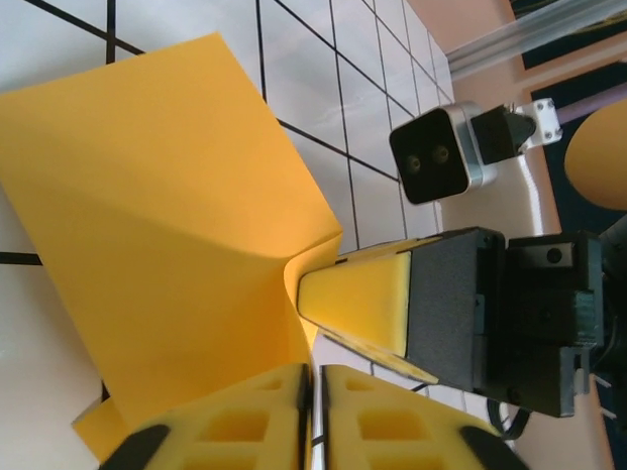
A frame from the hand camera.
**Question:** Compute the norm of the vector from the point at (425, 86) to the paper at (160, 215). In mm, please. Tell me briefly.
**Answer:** The 3D distance between the point at (425, 86) and the paper at (160, 215) comes to 512 mm.

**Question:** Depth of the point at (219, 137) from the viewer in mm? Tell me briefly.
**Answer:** The point at (219, 137) appears at a camera distance of 154 mm.

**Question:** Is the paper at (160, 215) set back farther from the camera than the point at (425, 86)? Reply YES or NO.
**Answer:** NO

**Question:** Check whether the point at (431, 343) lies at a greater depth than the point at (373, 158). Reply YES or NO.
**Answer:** NO

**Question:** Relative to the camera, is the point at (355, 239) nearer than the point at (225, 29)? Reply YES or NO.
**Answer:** NO

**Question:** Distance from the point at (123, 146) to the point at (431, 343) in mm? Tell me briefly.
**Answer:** As the crow flies, the point at (431, 343) to the point at (123, 146) is 129 mm.

